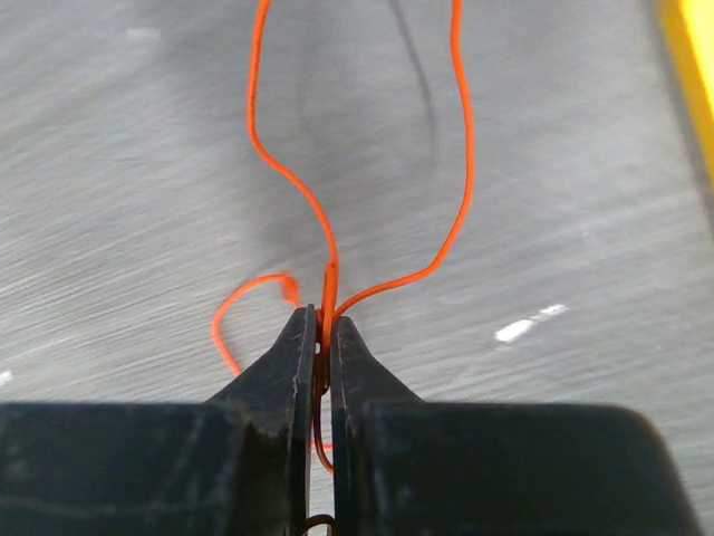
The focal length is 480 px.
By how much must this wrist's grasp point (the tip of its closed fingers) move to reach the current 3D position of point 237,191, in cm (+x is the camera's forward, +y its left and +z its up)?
(2.3, 3.3, 4.5)

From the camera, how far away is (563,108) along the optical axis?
15.0 cm

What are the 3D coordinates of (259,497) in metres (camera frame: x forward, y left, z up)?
(0.051, 0.010, -0.025)

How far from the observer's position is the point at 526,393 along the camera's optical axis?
0.618 feet

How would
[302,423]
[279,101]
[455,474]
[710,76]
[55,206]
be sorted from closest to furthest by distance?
[455,474], [302,423], [710,76], [279,101], [55,206]

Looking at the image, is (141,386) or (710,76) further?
(141,386)

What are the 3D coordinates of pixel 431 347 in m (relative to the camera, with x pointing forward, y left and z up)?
(0.186, -0.028, -0.030)

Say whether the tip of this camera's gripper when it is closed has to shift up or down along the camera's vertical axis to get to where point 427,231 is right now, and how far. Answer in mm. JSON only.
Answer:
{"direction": "up", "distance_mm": 30}

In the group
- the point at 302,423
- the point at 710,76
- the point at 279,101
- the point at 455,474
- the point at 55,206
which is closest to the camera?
the point at 455,474

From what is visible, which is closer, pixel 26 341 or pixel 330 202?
pixel 330 202

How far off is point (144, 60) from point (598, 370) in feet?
0.638

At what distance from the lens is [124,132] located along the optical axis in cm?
16.8

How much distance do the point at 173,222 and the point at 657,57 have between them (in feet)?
0.545

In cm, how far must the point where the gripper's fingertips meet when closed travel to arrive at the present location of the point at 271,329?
4.9

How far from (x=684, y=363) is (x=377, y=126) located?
137 mm

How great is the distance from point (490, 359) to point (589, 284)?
0.044m

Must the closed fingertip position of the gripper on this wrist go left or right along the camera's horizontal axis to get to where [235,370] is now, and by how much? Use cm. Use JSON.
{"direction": "left", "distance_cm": 4.0}

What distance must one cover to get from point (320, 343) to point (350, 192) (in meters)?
0.062

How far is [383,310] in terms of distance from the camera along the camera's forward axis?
0.599ft

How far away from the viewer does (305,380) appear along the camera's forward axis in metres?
0.092

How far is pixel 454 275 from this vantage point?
0.174m

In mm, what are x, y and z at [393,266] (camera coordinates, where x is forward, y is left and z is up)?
(176, -13, 1)

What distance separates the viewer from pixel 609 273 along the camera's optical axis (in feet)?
0.549

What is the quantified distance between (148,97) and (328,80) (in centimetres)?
6.3

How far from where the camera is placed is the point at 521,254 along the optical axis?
16.8 cm

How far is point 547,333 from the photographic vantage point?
17.8 cm

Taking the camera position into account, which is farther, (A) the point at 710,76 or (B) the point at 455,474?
(A) the point at 710,76
